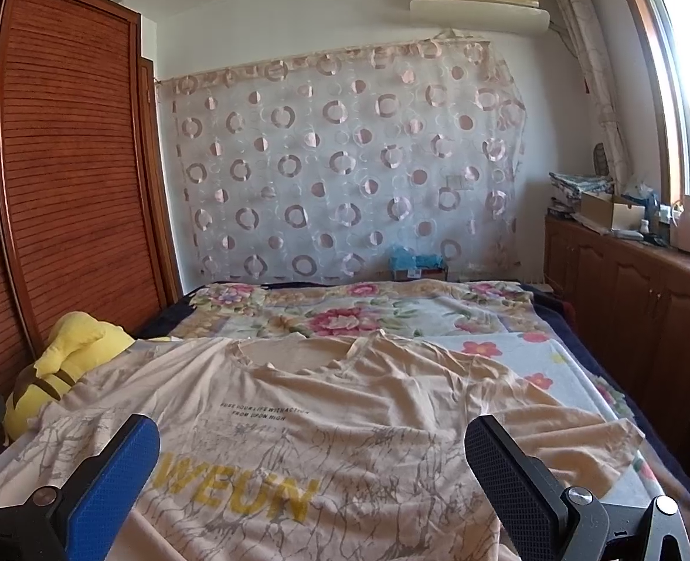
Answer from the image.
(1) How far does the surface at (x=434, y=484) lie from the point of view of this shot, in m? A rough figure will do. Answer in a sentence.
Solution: The camera is 0.2 m from the surface at (x=434, y=484).
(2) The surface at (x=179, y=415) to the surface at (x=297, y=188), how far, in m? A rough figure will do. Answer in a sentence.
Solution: My estimate is 1.9 m.
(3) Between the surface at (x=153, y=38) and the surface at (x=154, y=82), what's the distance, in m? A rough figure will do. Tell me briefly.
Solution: About 0.4 m.
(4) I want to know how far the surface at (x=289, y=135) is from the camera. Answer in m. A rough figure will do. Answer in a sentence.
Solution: The surface at (x=289, y=135) sits about 2.0 m away.
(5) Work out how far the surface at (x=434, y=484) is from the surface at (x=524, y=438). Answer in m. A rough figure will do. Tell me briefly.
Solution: approx 0.1 m
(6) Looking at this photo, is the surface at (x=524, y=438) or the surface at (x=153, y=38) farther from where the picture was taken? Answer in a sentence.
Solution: The more distant is the surface at (x=153, y=38).
